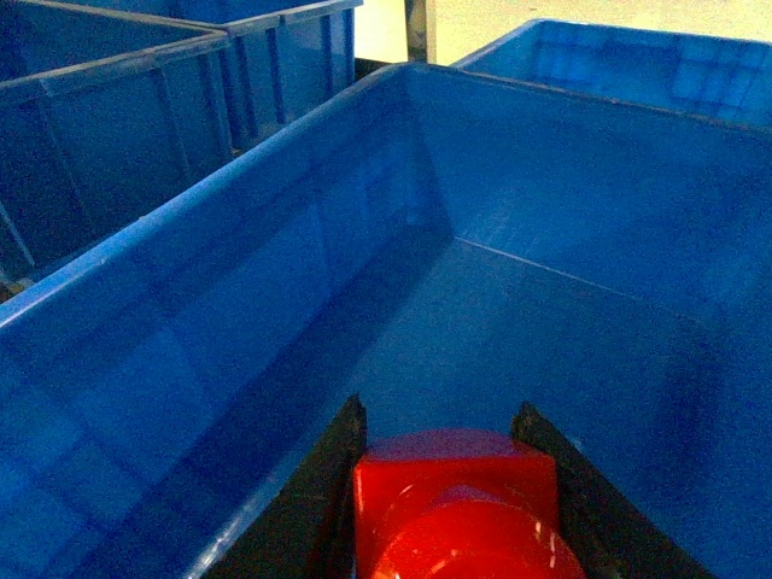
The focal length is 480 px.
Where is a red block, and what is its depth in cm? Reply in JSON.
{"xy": [456, 503], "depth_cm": 6.8}
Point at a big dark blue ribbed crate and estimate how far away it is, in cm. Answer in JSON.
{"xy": [113, 117], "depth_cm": 49.0}
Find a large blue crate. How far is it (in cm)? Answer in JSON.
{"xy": [456, 246], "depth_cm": 47.7}
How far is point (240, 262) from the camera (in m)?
0.300
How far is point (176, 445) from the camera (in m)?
0.311
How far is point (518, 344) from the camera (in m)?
0.395
